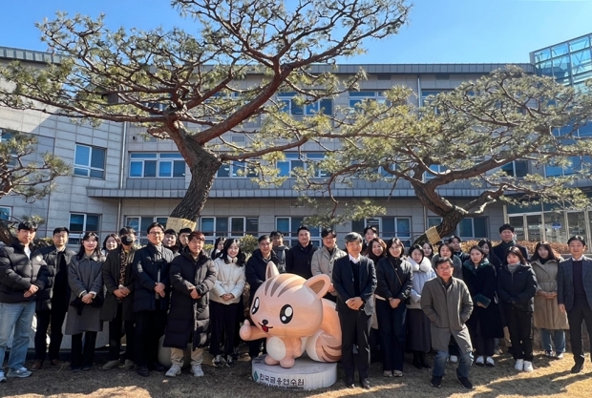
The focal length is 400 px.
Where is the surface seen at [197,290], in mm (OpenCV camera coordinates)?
(-1105, 1025, 4492)

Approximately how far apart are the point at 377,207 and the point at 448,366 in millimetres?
4832

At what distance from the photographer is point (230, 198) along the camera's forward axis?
17.1m

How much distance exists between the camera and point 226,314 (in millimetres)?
5047

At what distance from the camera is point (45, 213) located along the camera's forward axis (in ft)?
50.7

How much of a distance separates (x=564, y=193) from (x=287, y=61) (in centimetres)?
645

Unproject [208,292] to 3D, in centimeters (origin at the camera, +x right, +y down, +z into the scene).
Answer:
(-105, 113, 484)

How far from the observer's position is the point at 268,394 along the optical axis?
4172 mm

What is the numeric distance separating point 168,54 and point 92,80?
147 centimetres

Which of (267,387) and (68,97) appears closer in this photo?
(267,387)

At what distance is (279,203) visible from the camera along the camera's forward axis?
17.4 metres

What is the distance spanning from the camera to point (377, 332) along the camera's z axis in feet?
16.2

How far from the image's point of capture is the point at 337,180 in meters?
13.2

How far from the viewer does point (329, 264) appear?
521 centimetres

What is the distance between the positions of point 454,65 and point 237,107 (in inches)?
529

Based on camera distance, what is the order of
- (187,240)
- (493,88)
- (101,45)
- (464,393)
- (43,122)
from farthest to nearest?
(43,122) → (493,88) → (101,45) → (187,240) → (464,393)

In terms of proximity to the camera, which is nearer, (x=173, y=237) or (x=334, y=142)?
(x=173, y=237)

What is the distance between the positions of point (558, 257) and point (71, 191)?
1654 cm

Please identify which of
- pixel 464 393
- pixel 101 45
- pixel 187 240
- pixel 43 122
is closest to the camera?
pixel 464 393

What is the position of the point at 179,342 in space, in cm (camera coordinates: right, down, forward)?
(-128, 157, 441)

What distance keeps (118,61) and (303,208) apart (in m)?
11.6

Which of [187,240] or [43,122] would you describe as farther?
[43,122]

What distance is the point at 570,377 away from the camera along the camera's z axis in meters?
4.83
